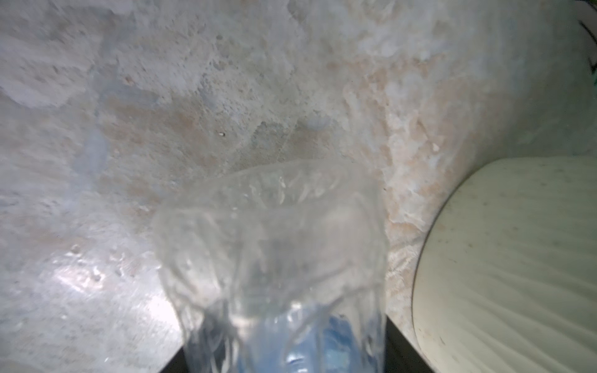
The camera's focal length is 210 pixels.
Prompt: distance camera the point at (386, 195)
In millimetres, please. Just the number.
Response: 159

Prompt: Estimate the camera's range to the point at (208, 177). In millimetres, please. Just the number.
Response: 113

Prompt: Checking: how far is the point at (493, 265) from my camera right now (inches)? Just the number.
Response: 5.3

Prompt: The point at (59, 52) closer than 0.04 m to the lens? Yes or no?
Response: no

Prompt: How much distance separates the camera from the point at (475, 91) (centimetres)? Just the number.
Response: 17.6

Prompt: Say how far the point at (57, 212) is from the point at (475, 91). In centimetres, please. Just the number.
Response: 28.5

